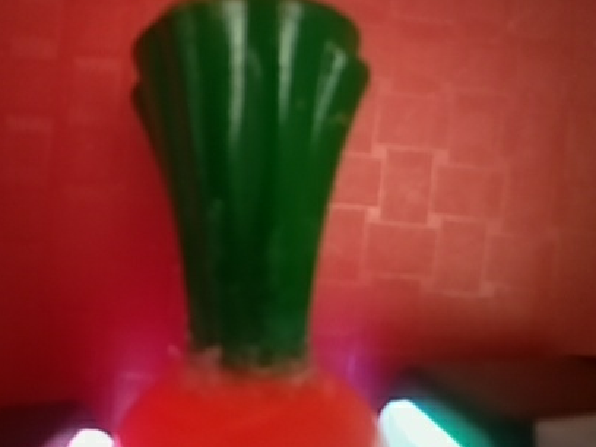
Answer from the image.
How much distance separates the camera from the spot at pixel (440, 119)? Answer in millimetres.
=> 93 mm
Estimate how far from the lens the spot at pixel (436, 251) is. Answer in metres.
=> 0.093 m
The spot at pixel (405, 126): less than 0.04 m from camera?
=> no
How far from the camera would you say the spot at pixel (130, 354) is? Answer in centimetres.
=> 8.3 cm
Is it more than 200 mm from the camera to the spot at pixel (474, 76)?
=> no
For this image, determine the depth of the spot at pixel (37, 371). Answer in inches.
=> 3.2 in
